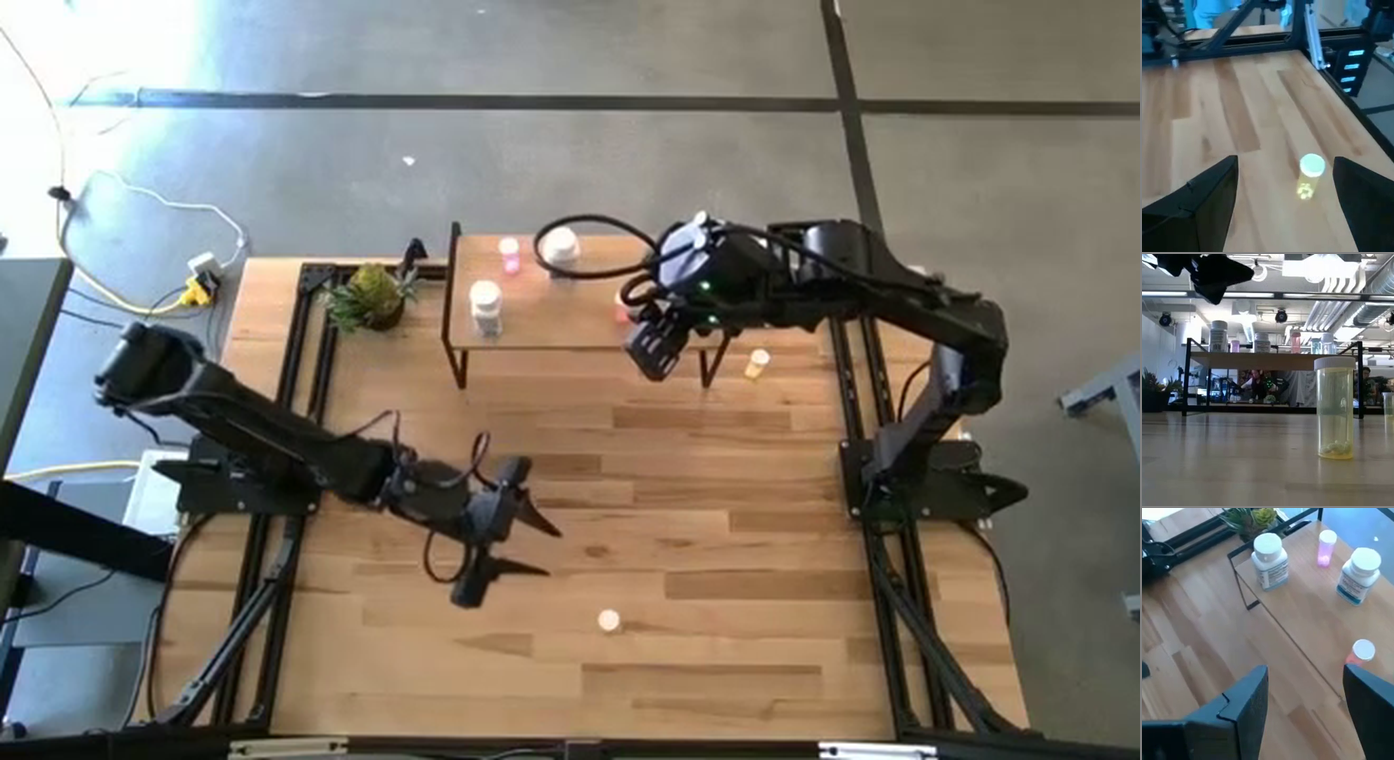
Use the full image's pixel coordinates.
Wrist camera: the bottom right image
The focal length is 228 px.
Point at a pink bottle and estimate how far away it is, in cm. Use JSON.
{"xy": [1326, 548], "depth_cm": 35.8}
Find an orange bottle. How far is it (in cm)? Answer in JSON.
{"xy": [1361, 652], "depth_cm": 27.8}
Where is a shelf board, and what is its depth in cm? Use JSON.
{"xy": [1318, 613], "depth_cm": 36.6}
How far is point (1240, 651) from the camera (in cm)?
49.9
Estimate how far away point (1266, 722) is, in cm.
44.1
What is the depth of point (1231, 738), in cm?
5.4
